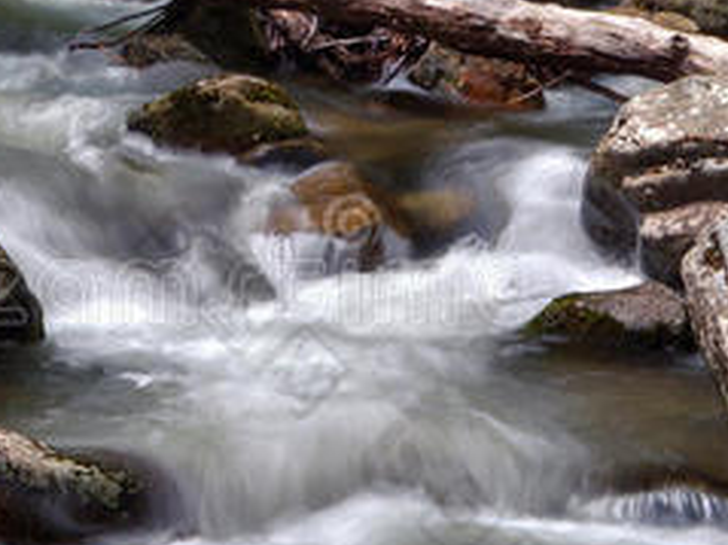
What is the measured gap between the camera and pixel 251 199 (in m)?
7.93

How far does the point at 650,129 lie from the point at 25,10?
4269 millimetres

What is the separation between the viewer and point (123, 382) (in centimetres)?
659

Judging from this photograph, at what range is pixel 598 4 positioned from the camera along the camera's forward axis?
1083cm

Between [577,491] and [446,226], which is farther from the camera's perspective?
[446,226]

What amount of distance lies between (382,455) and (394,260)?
1713mm

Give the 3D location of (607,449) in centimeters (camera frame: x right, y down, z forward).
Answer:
(80, 58, 618)

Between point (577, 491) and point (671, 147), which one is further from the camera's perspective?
point (671, 147)

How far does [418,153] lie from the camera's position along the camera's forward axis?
8605 millimetres

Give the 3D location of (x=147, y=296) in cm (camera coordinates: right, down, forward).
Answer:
(-87, 10, 740)

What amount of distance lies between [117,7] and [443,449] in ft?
16.6

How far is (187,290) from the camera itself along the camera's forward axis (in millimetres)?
7474

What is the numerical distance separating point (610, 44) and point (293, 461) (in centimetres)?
329

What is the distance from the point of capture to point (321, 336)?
7.09 m

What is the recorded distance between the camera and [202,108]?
843 cm

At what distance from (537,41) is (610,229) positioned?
1.26 metres

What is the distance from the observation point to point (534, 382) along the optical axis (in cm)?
674

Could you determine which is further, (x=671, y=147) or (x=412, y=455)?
(x=671, y=147)

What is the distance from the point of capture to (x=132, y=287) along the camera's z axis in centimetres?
744

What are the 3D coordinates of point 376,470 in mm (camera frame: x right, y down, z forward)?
(38, 649, 6071)

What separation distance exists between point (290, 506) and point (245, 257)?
6.54 feet
